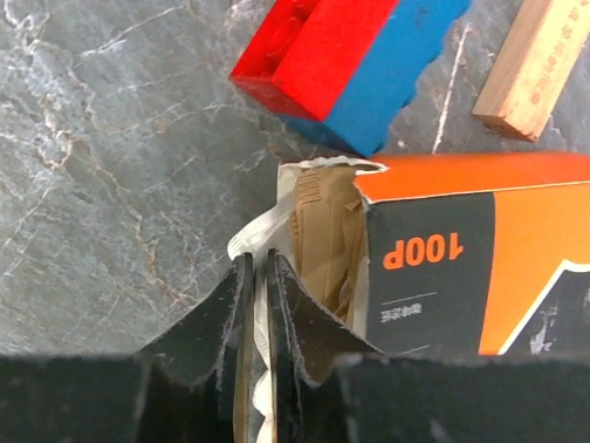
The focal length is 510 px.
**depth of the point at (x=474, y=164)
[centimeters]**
Roughly 17.4 cm.

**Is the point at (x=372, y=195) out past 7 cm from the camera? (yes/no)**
Yes.

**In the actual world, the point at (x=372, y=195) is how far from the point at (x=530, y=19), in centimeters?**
Roughly 11.0 cm.

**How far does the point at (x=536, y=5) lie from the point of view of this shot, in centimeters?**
Roughly 19.0 cm.

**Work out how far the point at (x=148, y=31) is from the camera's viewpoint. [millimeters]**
Roughly 137 mm.

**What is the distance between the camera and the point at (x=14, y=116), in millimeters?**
Roughly 127 mm.

